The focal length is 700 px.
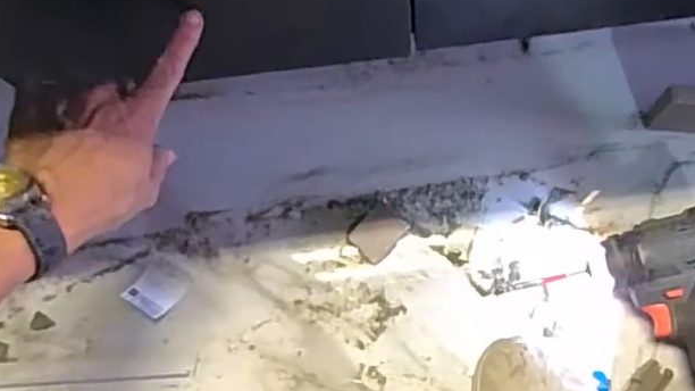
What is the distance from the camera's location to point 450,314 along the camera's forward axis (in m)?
0.61

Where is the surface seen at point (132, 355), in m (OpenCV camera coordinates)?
(-0.184, 0.141, 0.636)

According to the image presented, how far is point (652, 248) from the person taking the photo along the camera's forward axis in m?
0.55

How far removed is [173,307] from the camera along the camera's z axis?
25.29 inches

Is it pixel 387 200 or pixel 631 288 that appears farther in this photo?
pixel 387 200

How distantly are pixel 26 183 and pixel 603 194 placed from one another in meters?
0.46

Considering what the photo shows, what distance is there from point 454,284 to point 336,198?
0.441 feet

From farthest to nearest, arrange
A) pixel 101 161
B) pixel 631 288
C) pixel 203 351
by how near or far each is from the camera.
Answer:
pixel 203 351
pixel 631 288
pixel 101 161

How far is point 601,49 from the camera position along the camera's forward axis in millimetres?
650

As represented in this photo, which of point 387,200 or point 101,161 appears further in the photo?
point 387,200

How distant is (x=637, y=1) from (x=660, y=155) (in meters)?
0.15

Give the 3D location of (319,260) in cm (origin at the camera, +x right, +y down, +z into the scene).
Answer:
(-2.2, 6.0, 63.9)

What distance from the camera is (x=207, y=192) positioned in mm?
663

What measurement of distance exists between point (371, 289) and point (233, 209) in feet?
0.48

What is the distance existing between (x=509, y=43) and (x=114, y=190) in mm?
394

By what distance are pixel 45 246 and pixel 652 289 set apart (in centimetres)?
44.7

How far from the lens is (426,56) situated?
2.207ft

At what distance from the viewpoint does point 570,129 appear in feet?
2.12

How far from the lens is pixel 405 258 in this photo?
629 millimetres

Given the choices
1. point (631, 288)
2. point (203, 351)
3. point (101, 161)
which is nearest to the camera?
point (101, 161)

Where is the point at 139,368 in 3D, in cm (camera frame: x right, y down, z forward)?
(-17.8, 15.3, 63.4)

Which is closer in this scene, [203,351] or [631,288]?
[631,288]

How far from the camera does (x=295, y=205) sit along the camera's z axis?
655 millimetres
